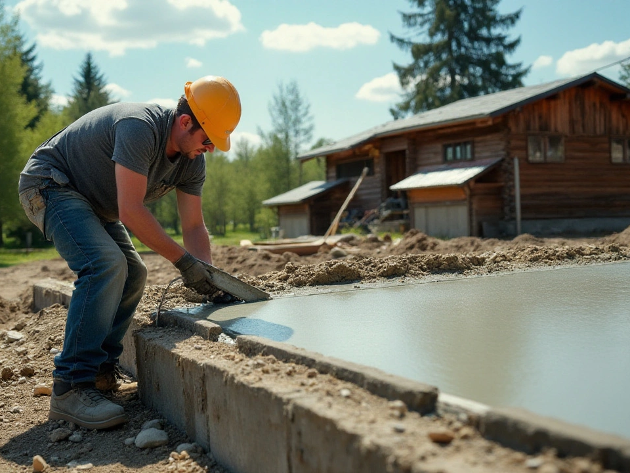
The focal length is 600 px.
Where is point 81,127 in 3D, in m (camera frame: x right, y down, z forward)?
(-1.19, -0.55, 3.02)

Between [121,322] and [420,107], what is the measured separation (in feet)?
97.0

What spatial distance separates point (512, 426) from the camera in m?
1.44

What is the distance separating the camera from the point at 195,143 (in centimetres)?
307

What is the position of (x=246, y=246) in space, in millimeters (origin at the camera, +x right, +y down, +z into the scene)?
(-1364, 189, 11922)

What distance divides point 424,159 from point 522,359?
15.9 meters

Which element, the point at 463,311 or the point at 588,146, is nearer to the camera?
the point at 463,311

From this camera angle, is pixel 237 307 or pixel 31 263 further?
pixel 31 263

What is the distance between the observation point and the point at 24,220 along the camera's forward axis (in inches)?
985

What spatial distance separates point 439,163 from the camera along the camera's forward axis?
17.0 meters

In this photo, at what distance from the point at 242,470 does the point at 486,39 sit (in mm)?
31987

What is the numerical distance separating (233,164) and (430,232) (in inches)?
1145

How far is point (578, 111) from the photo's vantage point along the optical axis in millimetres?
16687

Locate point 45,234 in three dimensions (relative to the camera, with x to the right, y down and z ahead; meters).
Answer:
(-1.33, -0.01, 2.92)

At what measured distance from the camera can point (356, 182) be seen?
20936mm

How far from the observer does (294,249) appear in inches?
409

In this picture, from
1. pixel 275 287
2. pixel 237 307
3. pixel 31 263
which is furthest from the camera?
pixel 31 263

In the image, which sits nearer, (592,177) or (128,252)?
(128,252)

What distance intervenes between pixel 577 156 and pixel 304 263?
11642 mm

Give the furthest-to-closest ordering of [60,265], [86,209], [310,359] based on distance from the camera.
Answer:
[60,265]
[86,209]
[310,359]

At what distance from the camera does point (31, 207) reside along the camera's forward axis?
9.88ft

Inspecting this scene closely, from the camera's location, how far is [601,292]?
11.2 ft

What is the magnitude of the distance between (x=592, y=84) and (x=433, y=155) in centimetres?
450
